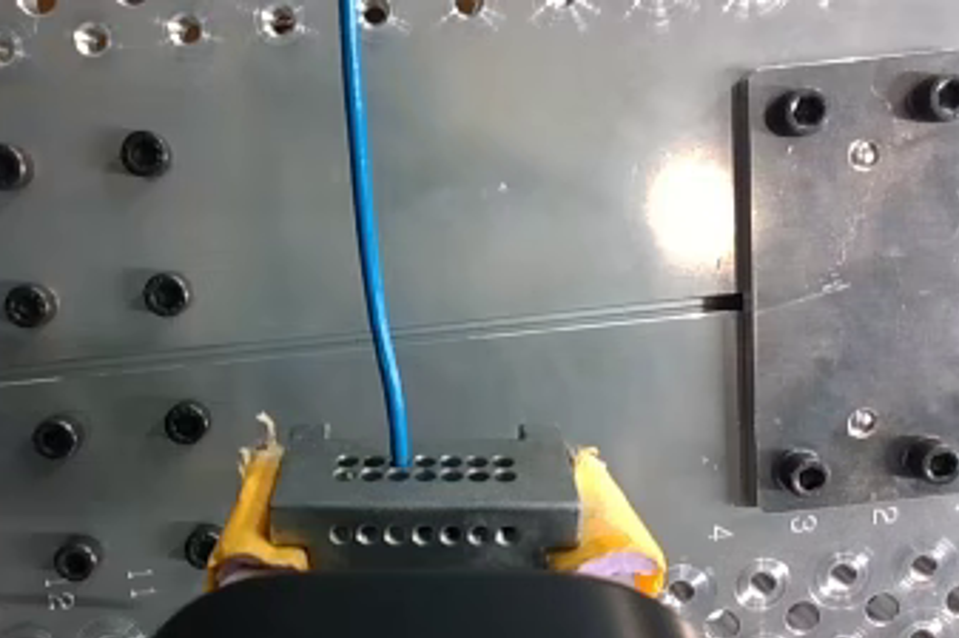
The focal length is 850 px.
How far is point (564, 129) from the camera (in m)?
0.188
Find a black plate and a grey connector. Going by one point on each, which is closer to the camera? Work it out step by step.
Black plate: at (855, 280), depth ≈ 19.2 cm
Grey connector: at (422, 479), depth ≈ 11.8 cm
Comparison: 11.8 < 19.2
Closer to the camera: grey connector
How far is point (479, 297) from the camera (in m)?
0.195
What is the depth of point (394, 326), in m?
0.196
